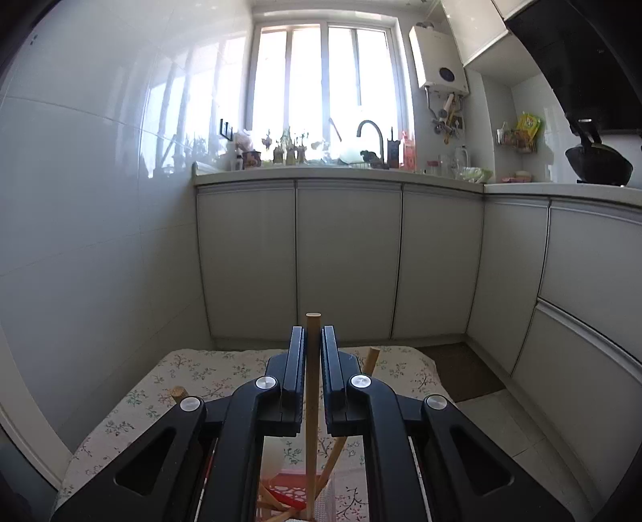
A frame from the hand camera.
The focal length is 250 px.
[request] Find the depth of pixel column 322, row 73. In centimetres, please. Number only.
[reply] 131.5
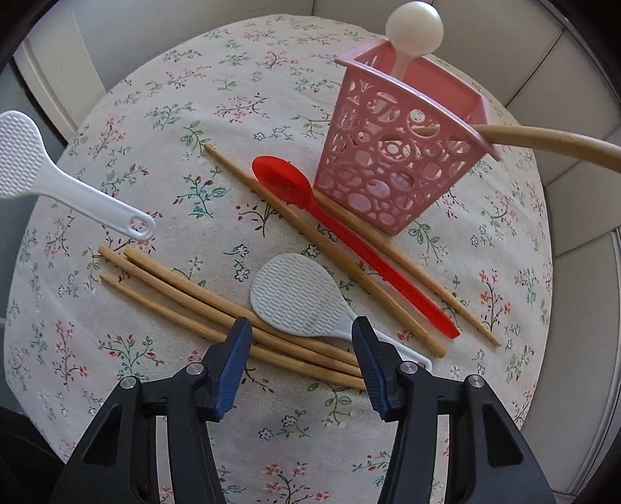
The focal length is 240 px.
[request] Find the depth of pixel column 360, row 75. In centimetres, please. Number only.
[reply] 7.3
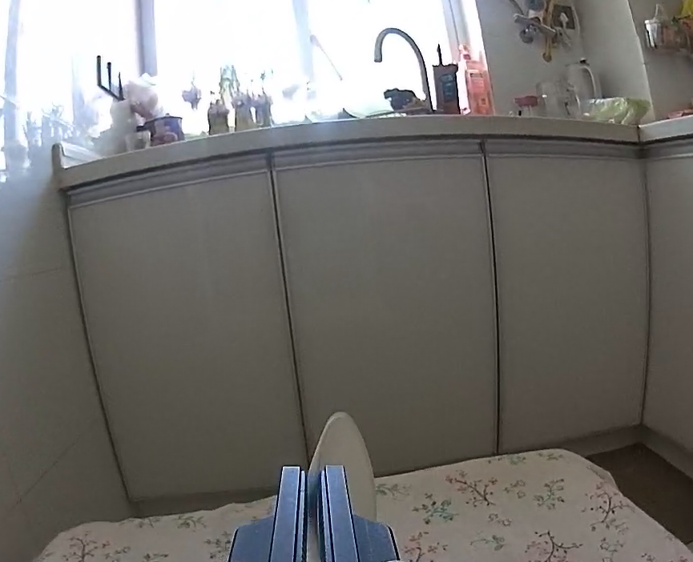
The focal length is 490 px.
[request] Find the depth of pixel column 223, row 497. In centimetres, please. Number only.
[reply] 93.6
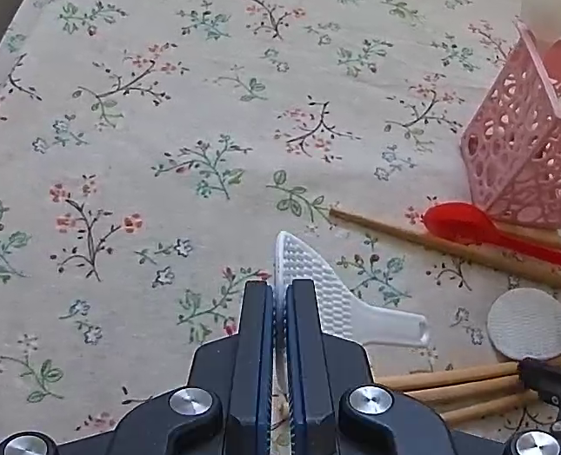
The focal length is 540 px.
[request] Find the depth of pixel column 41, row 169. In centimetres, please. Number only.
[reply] 27.5
